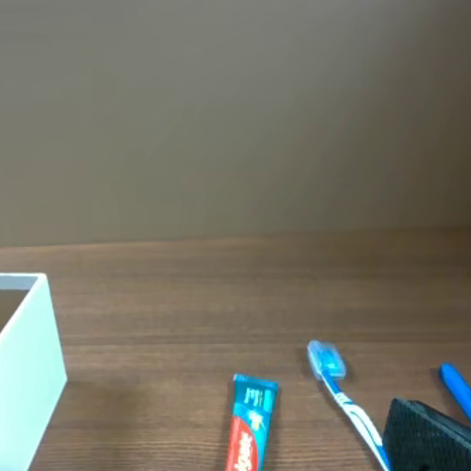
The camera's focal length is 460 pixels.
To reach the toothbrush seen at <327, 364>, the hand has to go right.
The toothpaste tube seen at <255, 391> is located 270mm from the end effector's fingertips.
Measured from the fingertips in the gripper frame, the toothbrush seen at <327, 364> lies 121mm to the right, 168mm down and 230mm forward.
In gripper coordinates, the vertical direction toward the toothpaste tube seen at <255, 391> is down.
